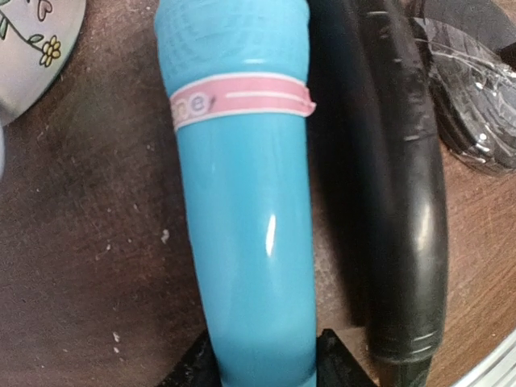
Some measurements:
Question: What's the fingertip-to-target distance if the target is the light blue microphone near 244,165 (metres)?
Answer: 0.071 m

